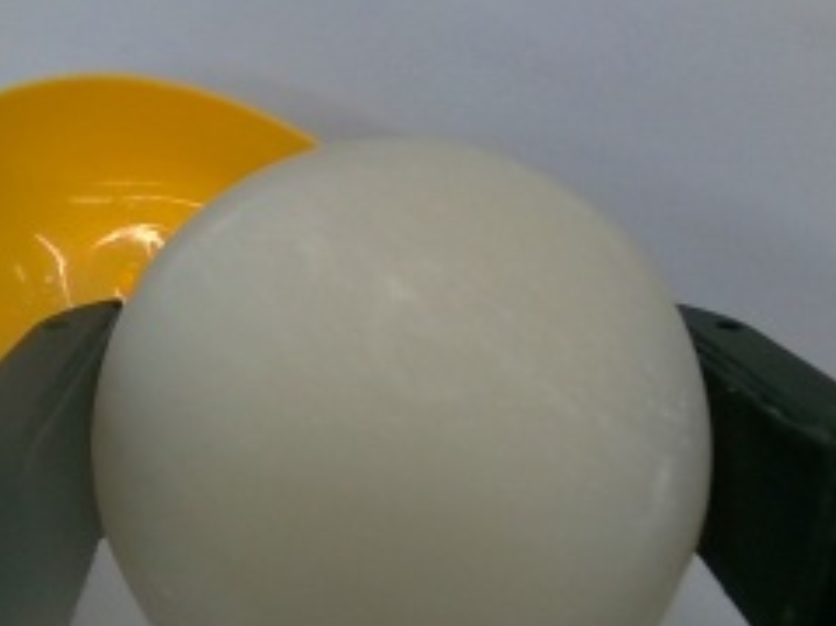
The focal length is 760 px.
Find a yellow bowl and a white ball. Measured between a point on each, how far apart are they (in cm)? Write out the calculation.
Yellow bowl: at (54, 183), depth ≈ 18.4 cm
White ball: at (404, 438), depth ≈ 6.4 cm
Gap across the image ≈ 8.1 cm
Depth gap = 18.4 − 6.4 = 12.0 cm
Distance = √(gap across the image² + depth gap²) = √(8.1² + 12.0²) = 14.5 cm
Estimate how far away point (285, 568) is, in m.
0.07
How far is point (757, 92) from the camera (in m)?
0.21
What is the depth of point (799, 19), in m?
0.21
